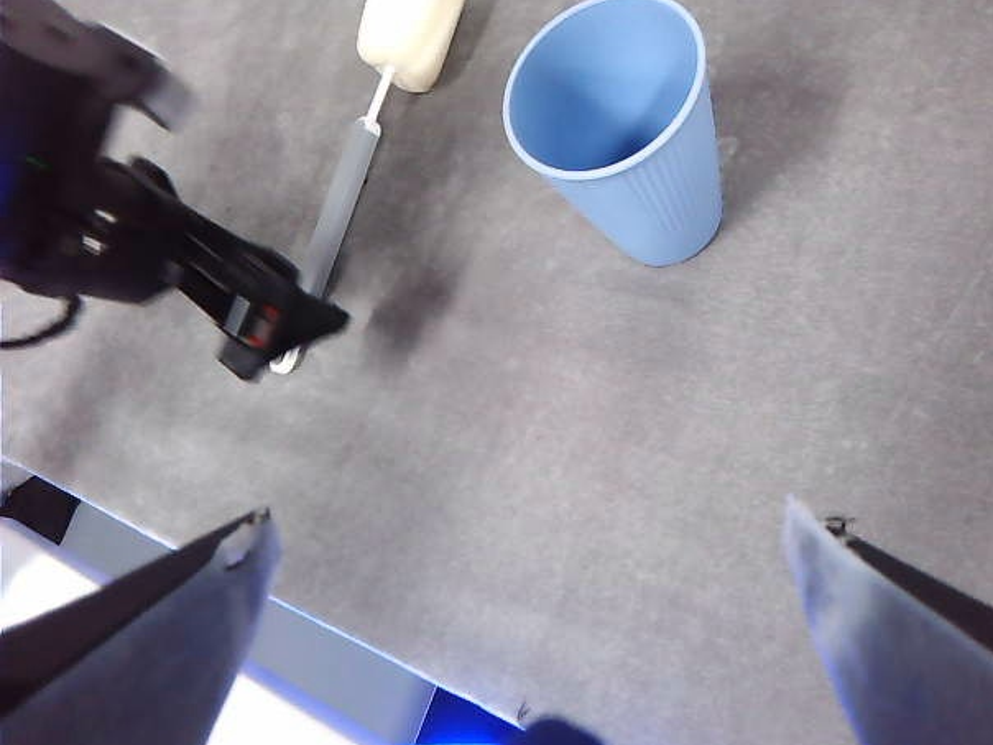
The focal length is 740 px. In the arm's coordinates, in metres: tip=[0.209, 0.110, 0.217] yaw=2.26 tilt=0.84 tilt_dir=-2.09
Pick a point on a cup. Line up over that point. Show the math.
Cup: at (615, 132)
Where the gripper would land: (720, 629)
Offset right in the picture ≈ -0.022 m
Offset up in the picture ≈ 0.225 m
Picture right, in the arm's axes = (cos(yaw), sin(yaw)) = (cos(2.26), sin(2.26)) = (-0.636, 0.772)
Picture up, in the arm's axes = (-sin(yaw), cos(yaw)) = (-0.772, -0.636)
Move = offset right × picture right + offset up × picture up = -0.022 × (-0.636, 0.772) + 0.225 × (-0.772, -0.636) = (-0.160, -0.160) m
New position = tip + move = (0.209, 0.110) + (-0.160, -0.160) = (0.049, -0.050) m
Length of the move = √((-0.160)² + (-0.160)²) = 0.226 m
Lined up before the move (within 0.02 m)? 0.226 ≥ 0.02, so no
